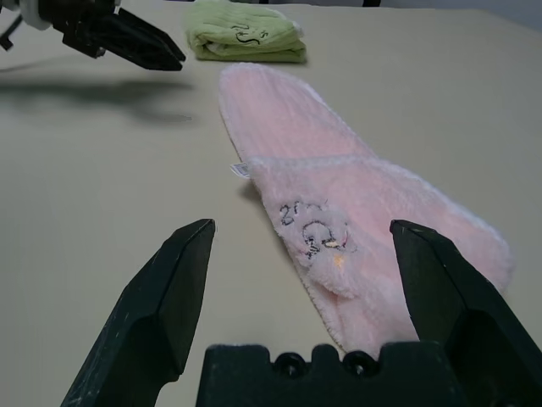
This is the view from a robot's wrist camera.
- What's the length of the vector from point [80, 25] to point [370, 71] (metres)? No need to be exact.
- 0.40 m.
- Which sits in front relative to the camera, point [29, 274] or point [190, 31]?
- Point [29, 274].
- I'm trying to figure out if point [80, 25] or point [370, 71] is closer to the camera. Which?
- Point [80, 25].
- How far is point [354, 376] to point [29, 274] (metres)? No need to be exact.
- 0.20 m.
